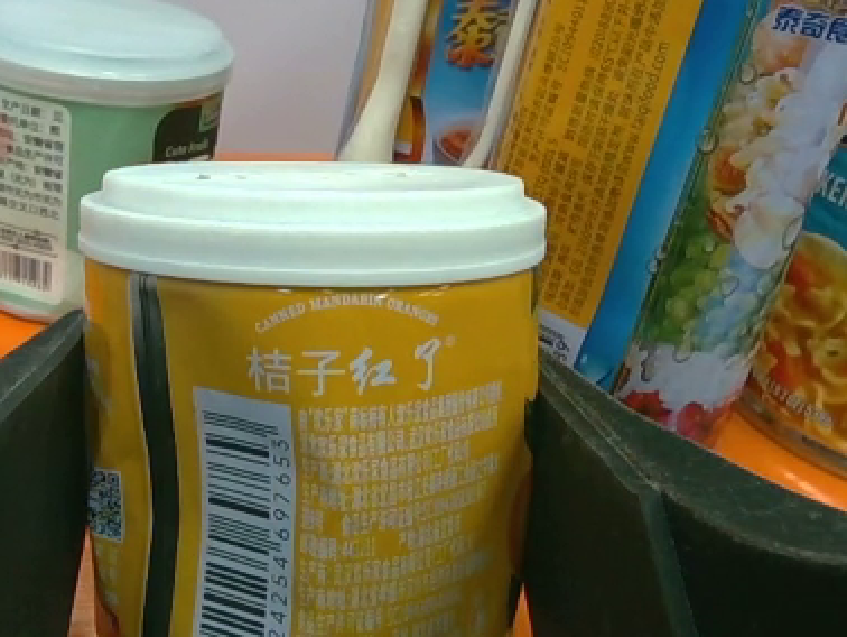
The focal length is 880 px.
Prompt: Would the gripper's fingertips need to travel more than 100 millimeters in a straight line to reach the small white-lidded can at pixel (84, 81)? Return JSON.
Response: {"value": false}

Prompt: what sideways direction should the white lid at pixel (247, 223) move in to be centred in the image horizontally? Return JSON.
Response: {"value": "right"}

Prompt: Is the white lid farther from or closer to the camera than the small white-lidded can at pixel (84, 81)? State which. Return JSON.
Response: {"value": "closer"}

